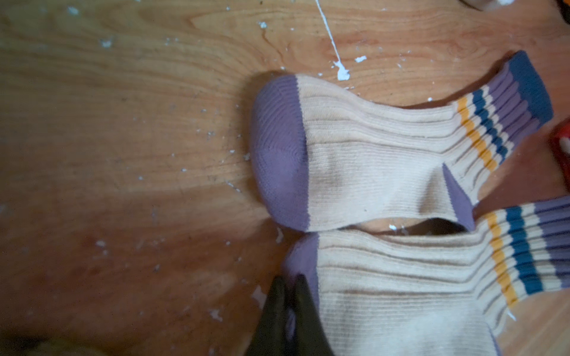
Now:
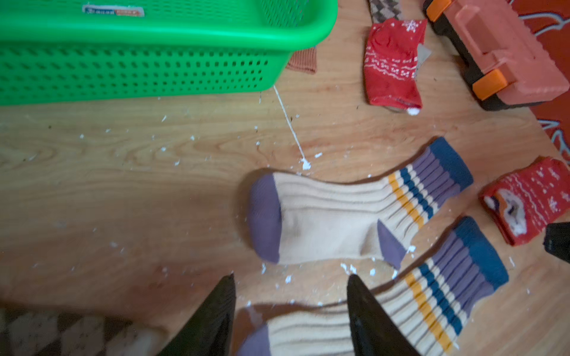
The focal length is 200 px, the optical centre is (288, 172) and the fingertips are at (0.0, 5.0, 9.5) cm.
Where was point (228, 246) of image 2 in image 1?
[219, 202]
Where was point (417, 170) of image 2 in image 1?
[493, 95]
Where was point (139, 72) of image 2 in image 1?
out of view
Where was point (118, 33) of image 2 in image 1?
out of view
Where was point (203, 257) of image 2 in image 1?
[174, 221]
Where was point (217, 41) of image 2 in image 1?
out of view
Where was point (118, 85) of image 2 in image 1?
out of view
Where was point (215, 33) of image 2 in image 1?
out of view
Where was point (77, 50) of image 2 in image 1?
out of view
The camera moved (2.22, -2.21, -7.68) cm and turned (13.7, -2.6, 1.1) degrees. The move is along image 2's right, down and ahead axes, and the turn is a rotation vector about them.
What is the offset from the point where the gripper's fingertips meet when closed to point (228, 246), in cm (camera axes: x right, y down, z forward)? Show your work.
Same point in image 1: (219, 202)
Lens distortion: small
Corrected for the turn = (219, 202) rotated by (-13.7, 2.6, -1.1) degrees = (226, 254)
Parallax in y = 254 - 246 = 8 px, too small to triangulate
Depth by eye ≈ 17.1 cm
Right of the camera ≈ -5.1 cm
Down from the camera ≈ 6.0 cm
Offset = (right, down, depth) - fingertips = (-5.1, 6.0, 17.1) - (0.0, 5.0, 9.5) = (-5.1, 1.0, 7.6) cm
Would the fingertips close on that exact spot? no
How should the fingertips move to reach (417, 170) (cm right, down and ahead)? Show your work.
Same point in image 1: (493, 95)
Lens distortion: small
Corrected for the turn = (493, 95) rotated by (-13.7, 2.6, -1.1) degrees = (497, 140)
Parallax in x = 497 - 417 = 80 px
Pixels from centre = 497 - 288 = 209 px
Depth = (focal length · move right - pixels from centre · move ahead) / parallax = (200 · 2.22 - 209 · (-7.68)) / 80 = (444 - (-1605.12)) / 80 = 2049.12 / 80 = 25.6 cm
Right of the camera = (x - centre x) · depth / focal length = (417 - 288) · 25.6 / 200 = 16.5 cm
Down from the camera = (y - centre y) · depth / focal length = (170 - 172) · 25.6 / 200 = -0.3 cm
Offset = (right, down, depth) - fingertips = (16.5, -0.3, 25.6) - (0.0, 5.0, 9.5) = (16.5, -5.3, 16.1) cm
Would the fingertips close on that exact spot? no
